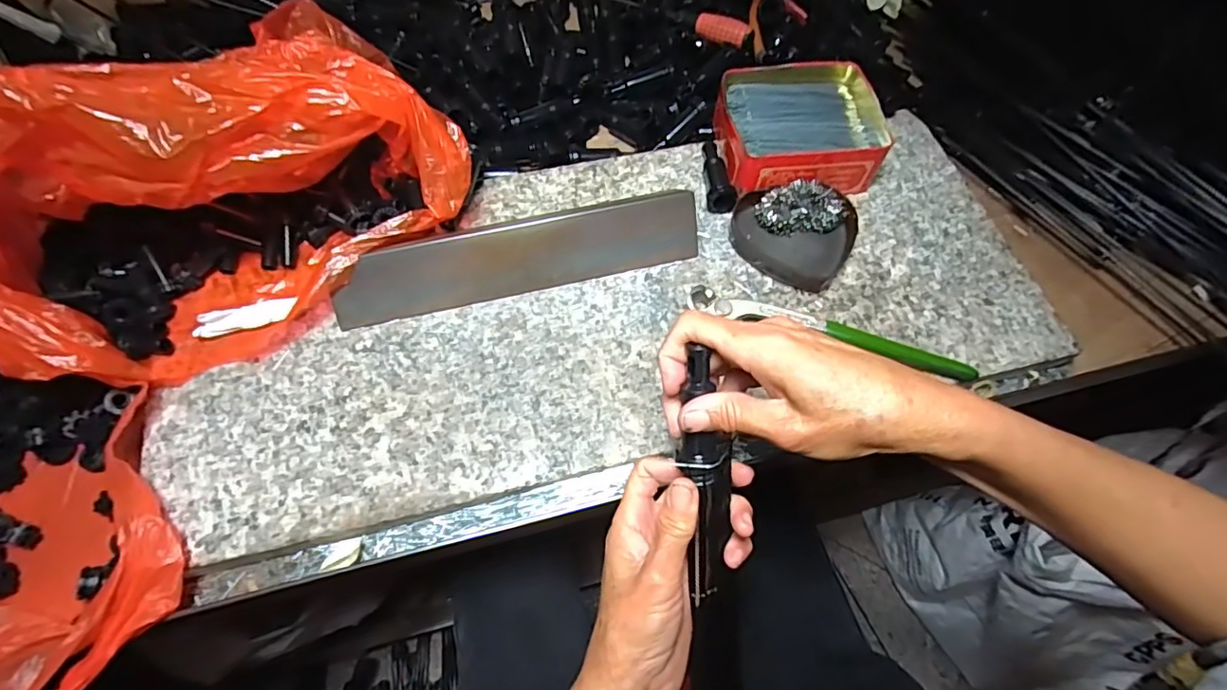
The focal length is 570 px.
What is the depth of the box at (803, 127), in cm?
47.7
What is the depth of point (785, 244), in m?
0.436
